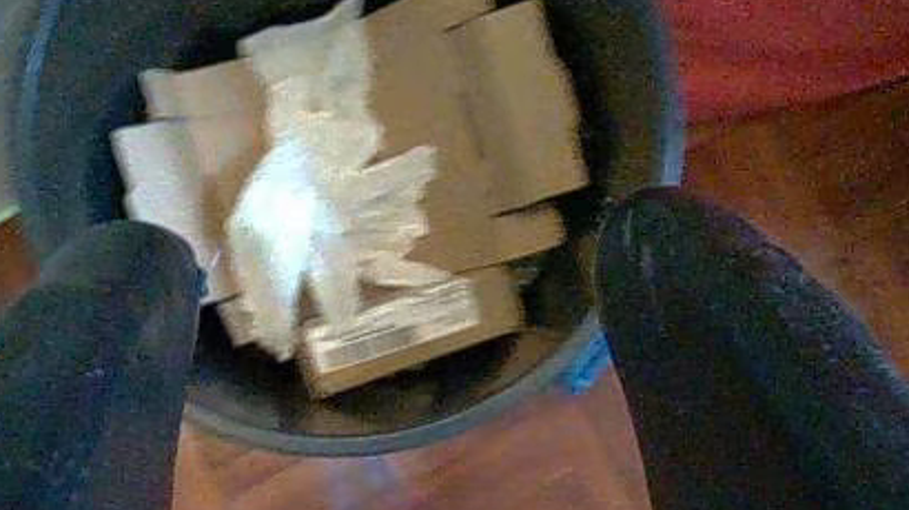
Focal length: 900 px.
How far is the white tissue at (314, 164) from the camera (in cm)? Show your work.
Real size ≈ 14.5 cm
Opposite edges: (264, 32), (360, 283)
Apparent size = √((360 − 264)² + (283 − 32)²) = 269 px
Depth = focal length × real size ÷ apparent size = 900 × 14.5 ÷ 269 = 48.5 cm
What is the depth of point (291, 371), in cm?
50.4
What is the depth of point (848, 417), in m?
0.061
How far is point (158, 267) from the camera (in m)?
0.085
